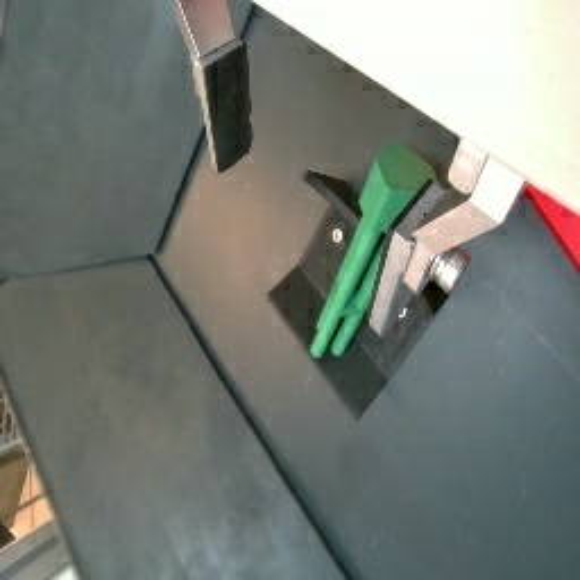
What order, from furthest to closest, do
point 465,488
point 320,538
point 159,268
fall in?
point 159,268, point 320,538, point 465,488

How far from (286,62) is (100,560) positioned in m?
0.425

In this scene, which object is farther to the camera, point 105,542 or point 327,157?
point 105,542

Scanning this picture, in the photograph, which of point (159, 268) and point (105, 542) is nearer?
point (105, 542)

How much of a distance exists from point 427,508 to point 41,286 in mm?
503

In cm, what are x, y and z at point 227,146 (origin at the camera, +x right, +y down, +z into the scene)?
(-2.6, -5.0, 16.3)

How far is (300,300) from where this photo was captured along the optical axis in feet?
1.117

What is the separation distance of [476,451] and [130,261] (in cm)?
43.5

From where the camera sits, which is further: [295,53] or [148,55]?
[148,55]

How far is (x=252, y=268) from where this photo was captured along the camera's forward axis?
0.395m

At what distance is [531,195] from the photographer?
22.6 cm

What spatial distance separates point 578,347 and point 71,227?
529 mm

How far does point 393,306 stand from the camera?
123 millimetres

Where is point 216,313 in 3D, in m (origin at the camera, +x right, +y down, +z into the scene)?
(-0.082, 0.022, 0.430)

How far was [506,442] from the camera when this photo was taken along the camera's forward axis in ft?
0.905

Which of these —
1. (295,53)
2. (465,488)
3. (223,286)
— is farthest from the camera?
(223,286)

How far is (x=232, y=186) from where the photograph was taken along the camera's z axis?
1.313ft

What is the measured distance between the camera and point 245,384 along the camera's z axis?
415mm

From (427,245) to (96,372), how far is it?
432 millimetres

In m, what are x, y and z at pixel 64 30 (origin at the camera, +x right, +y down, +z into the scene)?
(-0.224, -0.199, 0.358)

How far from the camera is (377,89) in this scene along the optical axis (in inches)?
12.06

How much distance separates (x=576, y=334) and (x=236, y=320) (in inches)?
12.20

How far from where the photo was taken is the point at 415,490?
318mm
